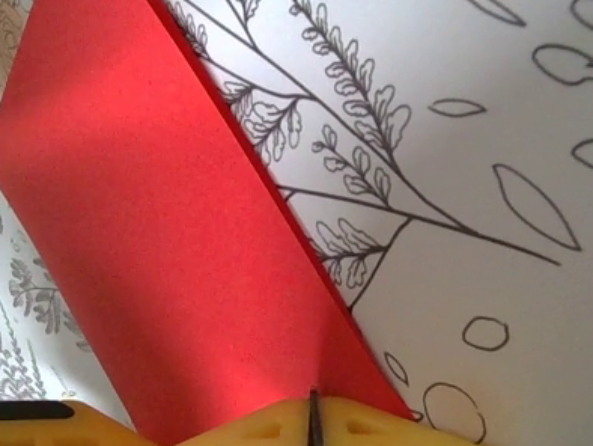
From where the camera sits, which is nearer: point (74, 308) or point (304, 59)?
point (304, 59)

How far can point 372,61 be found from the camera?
69mm

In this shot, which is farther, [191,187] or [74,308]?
[74,308]

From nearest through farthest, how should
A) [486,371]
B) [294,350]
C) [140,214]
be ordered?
[486,371]
[294,350]
[140,214]

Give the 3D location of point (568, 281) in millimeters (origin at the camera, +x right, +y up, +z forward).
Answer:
(28, -6, 59)

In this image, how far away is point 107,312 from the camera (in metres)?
0.147

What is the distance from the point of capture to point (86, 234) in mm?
140

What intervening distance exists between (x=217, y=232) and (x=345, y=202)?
0.030 metres

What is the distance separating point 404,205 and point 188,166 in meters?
0.044

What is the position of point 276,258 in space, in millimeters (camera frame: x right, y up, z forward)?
(-3, -5, 92)

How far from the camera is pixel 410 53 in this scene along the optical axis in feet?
0.212

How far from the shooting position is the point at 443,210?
6.8cm

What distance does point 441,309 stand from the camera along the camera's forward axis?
0.237ft

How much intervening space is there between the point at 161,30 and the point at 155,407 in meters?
0.091

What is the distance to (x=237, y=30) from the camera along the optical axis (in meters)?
0.084

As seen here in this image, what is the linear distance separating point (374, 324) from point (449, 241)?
19mm

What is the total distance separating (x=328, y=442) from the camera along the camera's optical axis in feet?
0.245

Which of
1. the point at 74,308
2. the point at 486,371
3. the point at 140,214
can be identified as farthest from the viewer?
the point at 74,308

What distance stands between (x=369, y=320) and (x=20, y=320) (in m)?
0.173

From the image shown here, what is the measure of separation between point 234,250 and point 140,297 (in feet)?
0.134

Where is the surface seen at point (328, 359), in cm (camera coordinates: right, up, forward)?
(0.5, -2.0, 8.9)

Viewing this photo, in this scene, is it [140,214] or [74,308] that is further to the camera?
[74,308]

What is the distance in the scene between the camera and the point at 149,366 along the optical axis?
139mm
